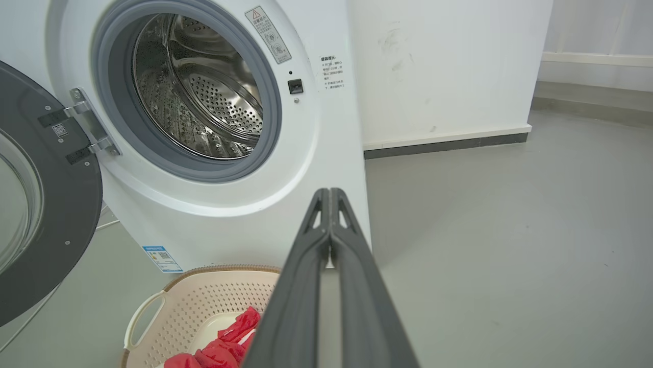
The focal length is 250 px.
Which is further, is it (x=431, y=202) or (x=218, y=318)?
(x=431, y=202)

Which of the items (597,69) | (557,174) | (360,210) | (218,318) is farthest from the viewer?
(597,69)

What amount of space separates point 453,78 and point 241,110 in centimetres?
77.8

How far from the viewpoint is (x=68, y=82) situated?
0.449 meters

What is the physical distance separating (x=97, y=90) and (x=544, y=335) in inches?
38.70

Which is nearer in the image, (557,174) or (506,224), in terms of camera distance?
(506,224)

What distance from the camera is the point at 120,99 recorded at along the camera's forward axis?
0.482 m

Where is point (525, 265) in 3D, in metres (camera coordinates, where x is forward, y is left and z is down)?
(0.608, -0.499, 0.204)

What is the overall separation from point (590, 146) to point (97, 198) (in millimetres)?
1563

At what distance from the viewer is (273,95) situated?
0.430 meters

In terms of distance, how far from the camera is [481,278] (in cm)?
60.3

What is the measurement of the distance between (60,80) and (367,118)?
896 millimetres

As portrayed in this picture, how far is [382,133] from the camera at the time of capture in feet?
3.519

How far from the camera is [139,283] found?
0.782 m

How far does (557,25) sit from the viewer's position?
104.8cm

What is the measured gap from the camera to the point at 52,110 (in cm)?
42.3

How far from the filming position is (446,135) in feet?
3.429

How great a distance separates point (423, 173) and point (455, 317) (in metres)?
0.569

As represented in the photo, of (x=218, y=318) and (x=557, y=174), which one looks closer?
(x=218, y=318)

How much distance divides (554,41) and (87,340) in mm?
2042

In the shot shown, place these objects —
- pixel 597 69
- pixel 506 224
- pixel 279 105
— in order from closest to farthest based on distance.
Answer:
pixel 279 105 < pixel 506 224 < pixel 597 69

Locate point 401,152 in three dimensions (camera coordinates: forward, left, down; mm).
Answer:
(1108, -343, -135)

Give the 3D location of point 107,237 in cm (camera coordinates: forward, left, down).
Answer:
(102.0, 89.0, 22.7)
